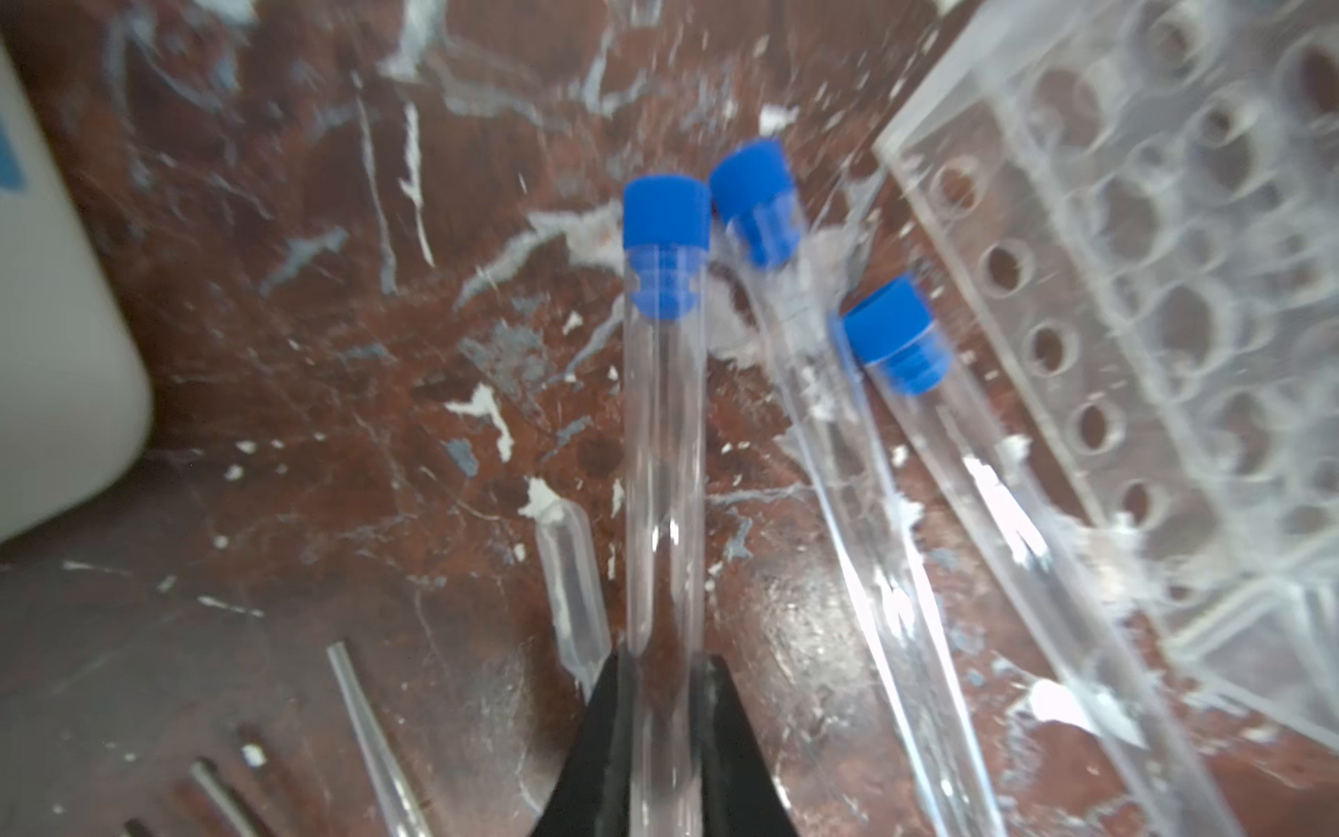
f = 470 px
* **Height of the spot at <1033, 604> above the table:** 0.0 cm.
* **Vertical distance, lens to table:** 10.5 cm.
